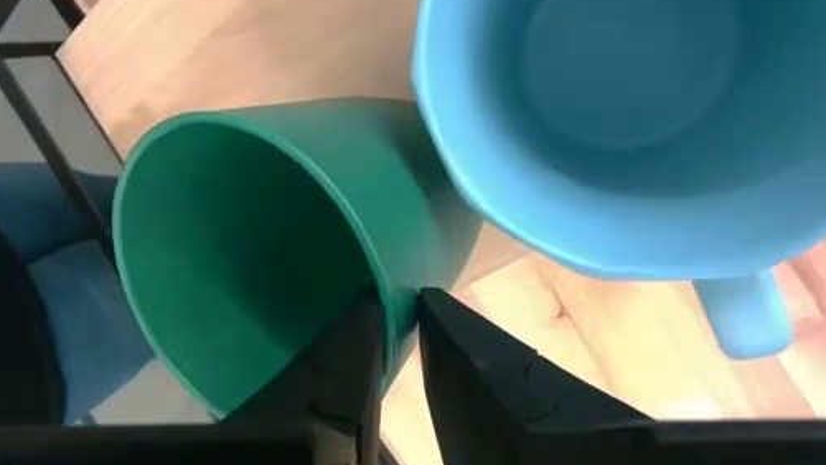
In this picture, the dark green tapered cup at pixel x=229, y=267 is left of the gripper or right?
left
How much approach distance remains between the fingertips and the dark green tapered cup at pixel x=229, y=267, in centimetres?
4.5
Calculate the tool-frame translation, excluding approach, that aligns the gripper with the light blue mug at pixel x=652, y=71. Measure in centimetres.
8.1 right; 3.9 up
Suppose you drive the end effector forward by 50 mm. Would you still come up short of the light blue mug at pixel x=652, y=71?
yes
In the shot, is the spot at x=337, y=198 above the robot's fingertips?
yes
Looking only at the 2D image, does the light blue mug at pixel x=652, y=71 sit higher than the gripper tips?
yes
